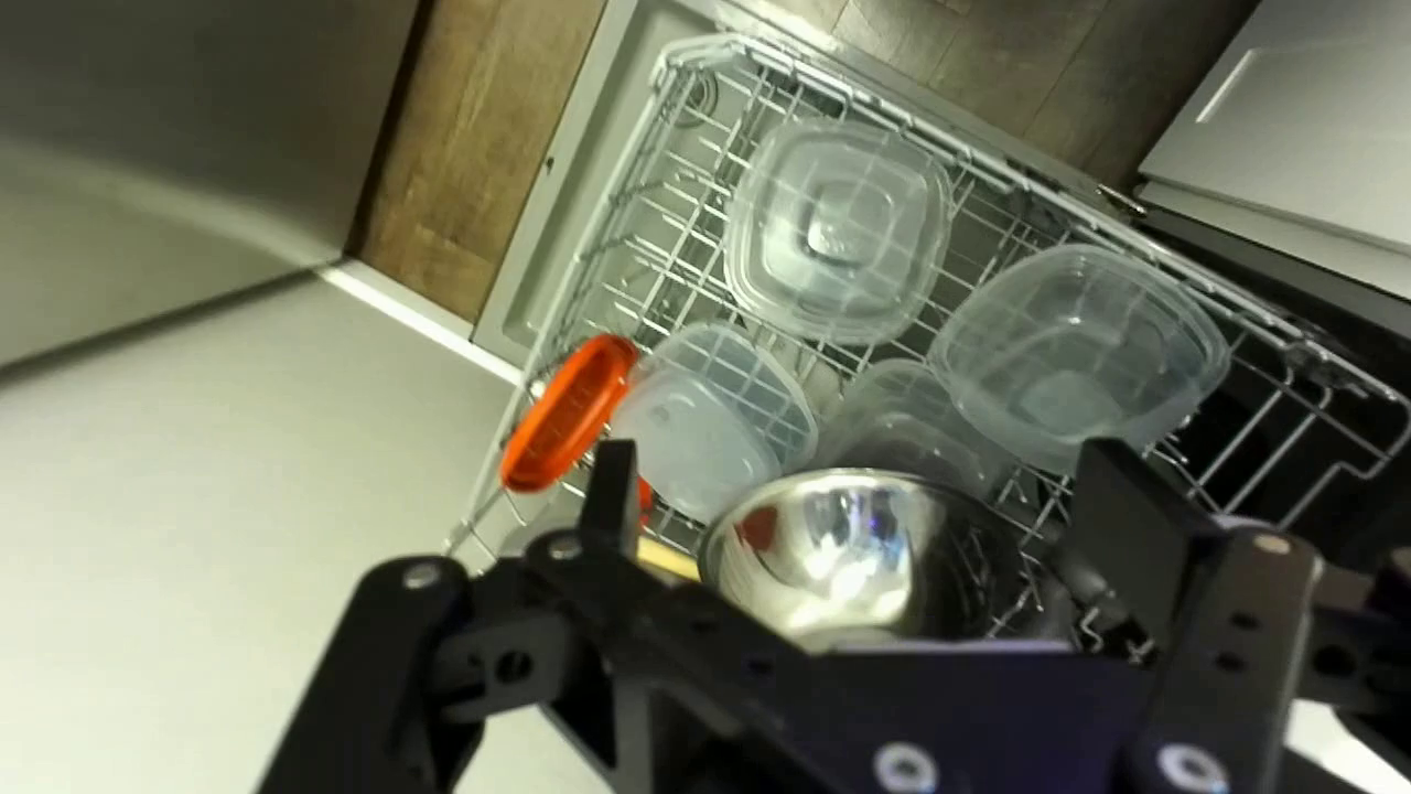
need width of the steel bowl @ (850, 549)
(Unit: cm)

roughly 12.3 cm

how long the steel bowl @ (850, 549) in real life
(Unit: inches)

It's 10.5 in long.

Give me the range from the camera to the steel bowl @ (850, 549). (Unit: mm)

Approximately 655 mm.

